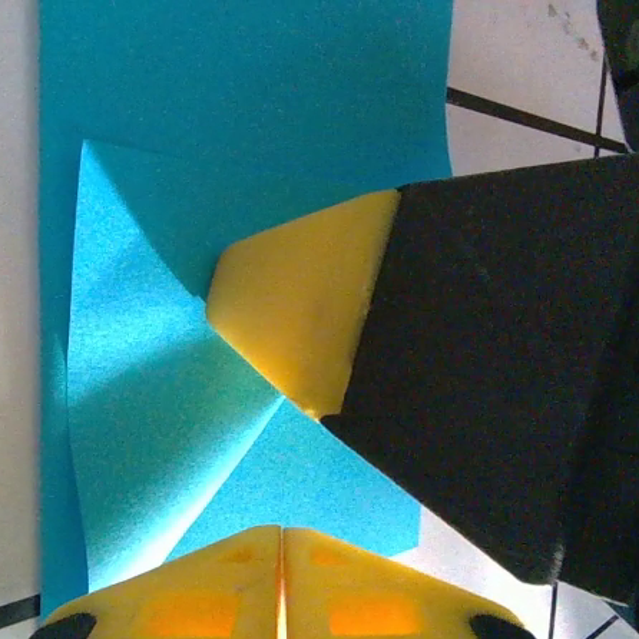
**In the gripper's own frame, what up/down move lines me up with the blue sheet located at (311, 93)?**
Up 6.7 centimetres

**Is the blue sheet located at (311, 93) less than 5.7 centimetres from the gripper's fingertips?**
Nope

